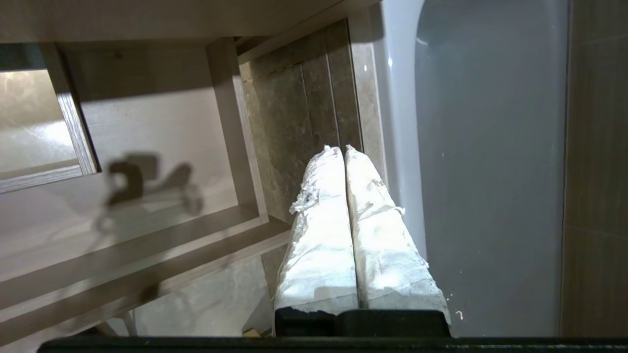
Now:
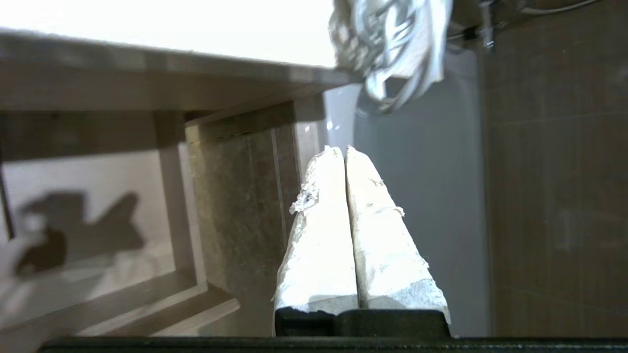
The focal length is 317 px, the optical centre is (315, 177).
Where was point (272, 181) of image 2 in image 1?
[327, 111]
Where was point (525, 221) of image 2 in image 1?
[614, 155]
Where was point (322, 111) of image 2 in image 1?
[380, 26]
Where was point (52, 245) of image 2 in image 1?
[131, 178]
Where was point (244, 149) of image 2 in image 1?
[297, 81]
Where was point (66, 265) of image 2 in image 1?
[145, 197]
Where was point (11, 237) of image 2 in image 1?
[98, 170]
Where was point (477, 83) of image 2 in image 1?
out of view
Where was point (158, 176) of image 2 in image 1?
[216, 114]
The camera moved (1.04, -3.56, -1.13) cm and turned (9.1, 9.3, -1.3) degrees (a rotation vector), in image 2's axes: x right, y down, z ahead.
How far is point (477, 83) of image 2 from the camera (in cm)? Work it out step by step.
Match in image 1: out of view, so can't triangulate
Depth by eye ≈ 102.1 cm
